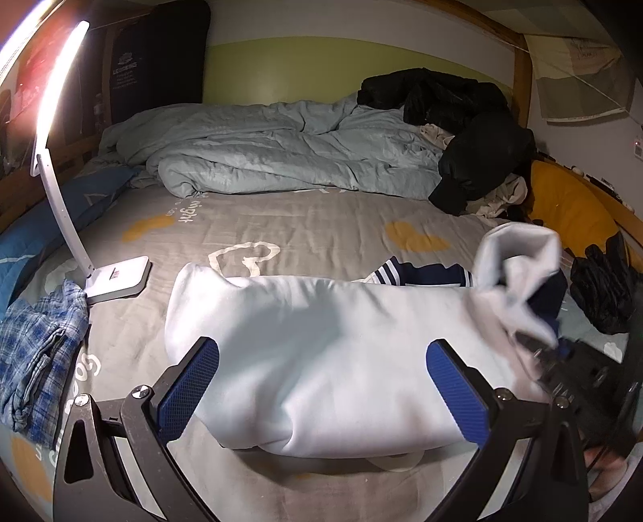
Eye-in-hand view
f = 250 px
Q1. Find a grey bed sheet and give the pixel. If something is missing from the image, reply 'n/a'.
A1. (306, 229)

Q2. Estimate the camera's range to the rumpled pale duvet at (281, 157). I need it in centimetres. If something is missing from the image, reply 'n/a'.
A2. approximately 65.0 cm

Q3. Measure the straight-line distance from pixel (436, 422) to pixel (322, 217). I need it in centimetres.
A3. approximately 44.3 cm

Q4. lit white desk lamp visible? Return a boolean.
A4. true

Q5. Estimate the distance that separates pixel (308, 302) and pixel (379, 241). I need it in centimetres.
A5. approximately 26.2 cm

